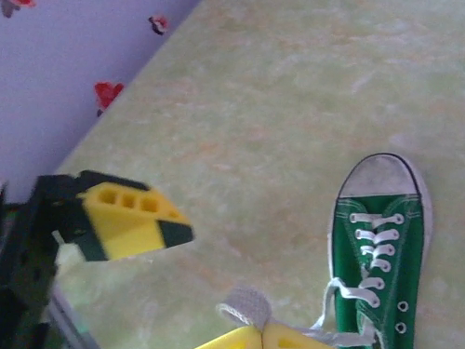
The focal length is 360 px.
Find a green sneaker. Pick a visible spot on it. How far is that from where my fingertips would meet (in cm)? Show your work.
Where the fingertips would meet: pixel (262, 343), depth ≈ 9.3 cm
Green sneaker: pixel (381, 226), depth ≈ 31.9 cm
Forward = object depth - fingertip depth = 31.9 - 9.3 = 22.6 cm
Right of the fingertips ≈ 11.0 cm
Down from the fingertips ≈ -1.4 cm
Total distance = sqrt(forward^2 + right^2 + down^2) = sqrt(22.6^2 + 11.0^2 + (-1.4)^2) = 25.2 cm
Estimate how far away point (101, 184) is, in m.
0.21
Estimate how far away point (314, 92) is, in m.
0.47
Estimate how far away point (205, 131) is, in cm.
52.4
